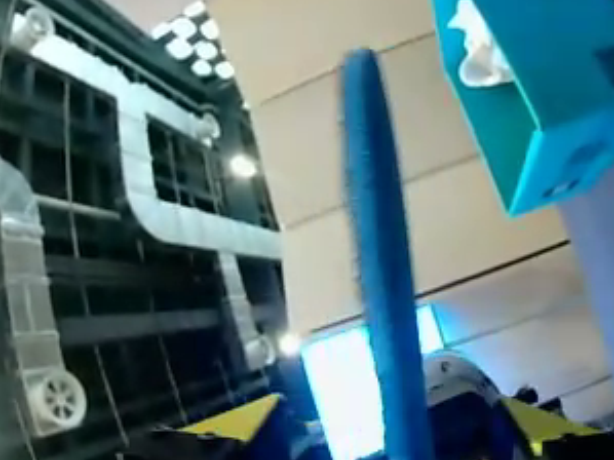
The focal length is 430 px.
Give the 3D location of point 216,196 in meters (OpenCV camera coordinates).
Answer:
(-1.419, -0.524, 6.650)

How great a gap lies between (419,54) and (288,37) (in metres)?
0.799

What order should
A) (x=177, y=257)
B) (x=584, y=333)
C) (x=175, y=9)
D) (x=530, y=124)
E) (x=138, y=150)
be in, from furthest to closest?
(x=177, y=257)
(x=138, y=150)
(x=175, y=9)
(x=584, y=333)
(x=530, y=124)

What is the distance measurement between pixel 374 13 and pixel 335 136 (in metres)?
0.778

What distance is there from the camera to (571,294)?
1.648 m

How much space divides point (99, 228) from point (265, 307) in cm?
288.1

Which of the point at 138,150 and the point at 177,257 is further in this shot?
the point at 177,257

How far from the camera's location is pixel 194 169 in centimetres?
643.1

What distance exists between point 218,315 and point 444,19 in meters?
6.034

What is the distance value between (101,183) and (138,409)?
9.116ft

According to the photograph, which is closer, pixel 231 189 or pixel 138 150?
pixel 138 150

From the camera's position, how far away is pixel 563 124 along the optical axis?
294 mm

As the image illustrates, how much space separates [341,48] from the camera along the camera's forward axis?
2.414 m

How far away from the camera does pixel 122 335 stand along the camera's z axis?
471.1 cm

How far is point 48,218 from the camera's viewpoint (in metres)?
4.269

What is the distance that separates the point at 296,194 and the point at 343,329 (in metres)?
0.855

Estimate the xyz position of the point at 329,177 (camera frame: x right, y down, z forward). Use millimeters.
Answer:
(123, -291, 2401)

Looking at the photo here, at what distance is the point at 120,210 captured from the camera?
525.3cm

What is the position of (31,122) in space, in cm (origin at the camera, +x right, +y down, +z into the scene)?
(-337.1, -127.2, 433.0)

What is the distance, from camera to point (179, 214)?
5737 mm

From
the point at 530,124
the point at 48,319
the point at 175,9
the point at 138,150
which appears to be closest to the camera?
the point at 530,124

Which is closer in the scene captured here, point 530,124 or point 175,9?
point 530,124

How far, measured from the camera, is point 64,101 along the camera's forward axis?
15.820ft
